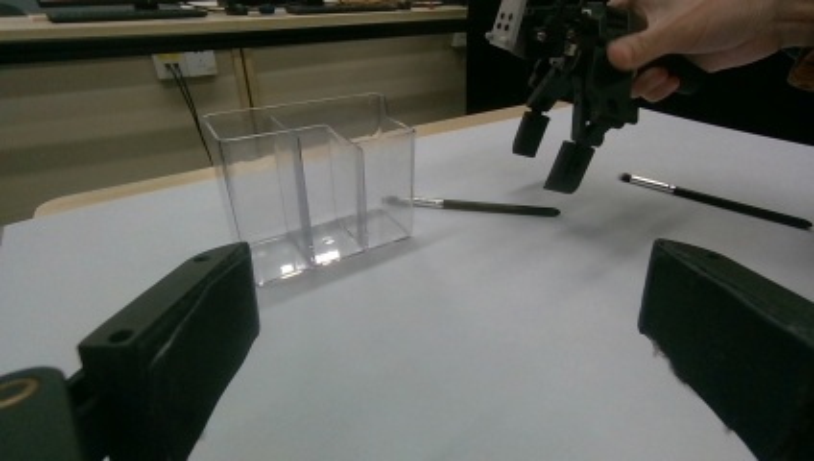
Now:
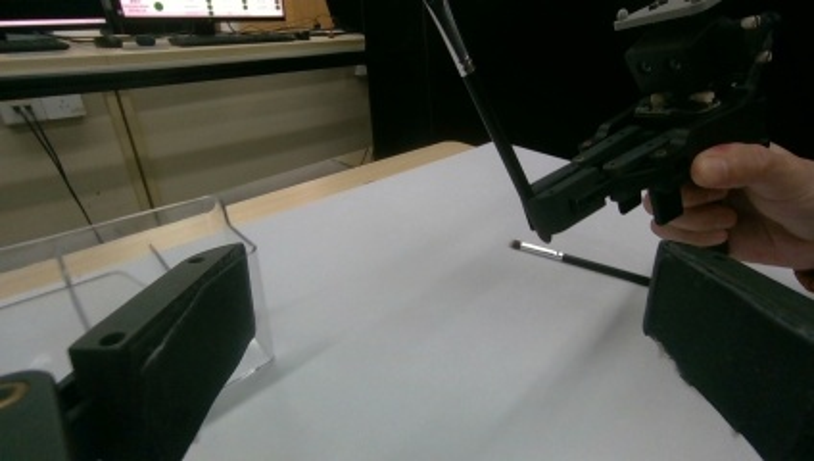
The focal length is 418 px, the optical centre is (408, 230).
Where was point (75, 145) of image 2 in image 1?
[208, 100]
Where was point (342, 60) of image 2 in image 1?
[443, 27]
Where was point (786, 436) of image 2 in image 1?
on the gripper
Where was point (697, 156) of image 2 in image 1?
out of view
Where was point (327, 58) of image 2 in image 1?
[430, 24]
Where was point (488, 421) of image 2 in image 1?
[602, 294]
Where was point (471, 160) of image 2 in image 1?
hidden
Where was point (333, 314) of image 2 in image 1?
[457, 213]
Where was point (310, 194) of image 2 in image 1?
[422, 134]
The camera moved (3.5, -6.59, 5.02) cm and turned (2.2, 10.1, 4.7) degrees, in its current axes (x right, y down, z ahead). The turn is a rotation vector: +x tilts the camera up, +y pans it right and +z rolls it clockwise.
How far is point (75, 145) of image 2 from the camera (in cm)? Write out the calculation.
In image 1: (208, 100)
Lens distortion: small
Without the rotation = (208, 100) rotated by (-2.2, -10.1, -4.7) degrees = (100, 126)
Disparity in x = 100 - 75 = 25 px
Pixels from centre = 100 - 408 = -308 px
Depth = (focal length · move right - pixels from centre · move ahead) / disparity = (418 · 3.5 - (-308) · 5.02) / 25 = (1463 - (-1546.16)) / 25 = 3009.16 / 25 = 120.4 cm
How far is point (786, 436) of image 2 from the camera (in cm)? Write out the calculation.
In image 1: it moves with the camera, so can't triangulate
Depth ≈ 6.2 cm
